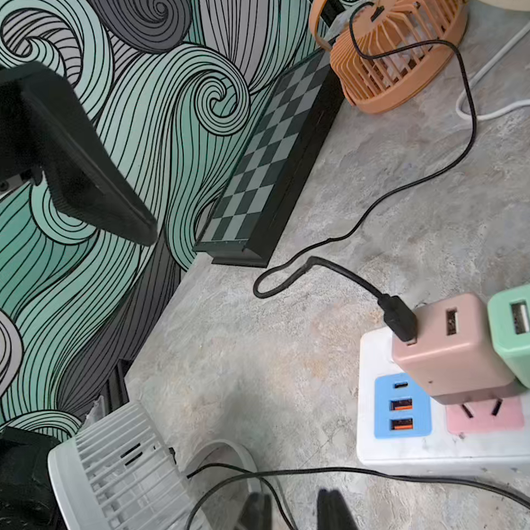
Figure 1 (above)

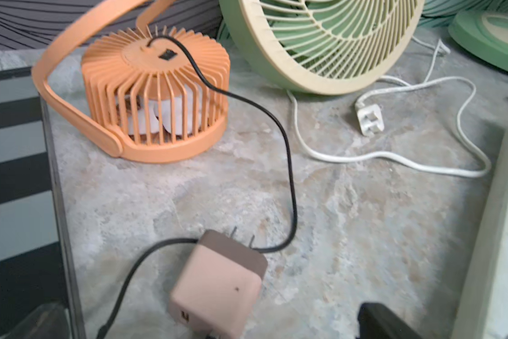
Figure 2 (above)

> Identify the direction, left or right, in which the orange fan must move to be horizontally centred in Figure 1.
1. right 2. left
2.
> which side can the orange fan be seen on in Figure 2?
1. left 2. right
1.
